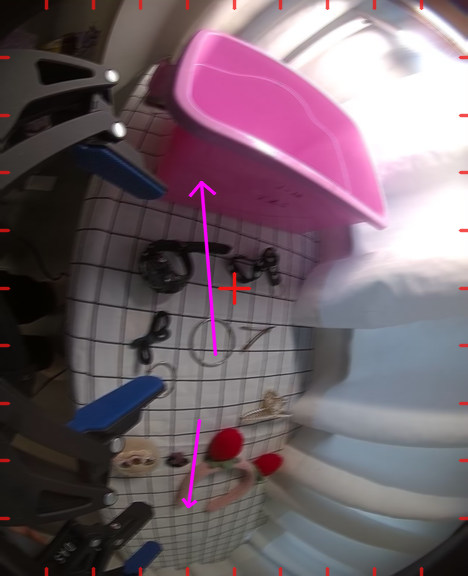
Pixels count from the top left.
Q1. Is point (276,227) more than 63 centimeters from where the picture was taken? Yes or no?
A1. No

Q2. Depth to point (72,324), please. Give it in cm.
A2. 22.9

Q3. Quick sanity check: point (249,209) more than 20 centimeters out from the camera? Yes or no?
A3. Yes

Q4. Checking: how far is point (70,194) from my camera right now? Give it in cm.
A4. 77.0

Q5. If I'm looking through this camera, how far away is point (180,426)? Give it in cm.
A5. 28.1

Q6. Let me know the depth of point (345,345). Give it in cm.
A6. 37.1

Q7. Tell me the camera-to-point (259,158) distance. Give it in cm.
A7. 15.0

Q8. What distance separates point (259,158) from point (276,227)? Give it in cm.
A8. 24.2

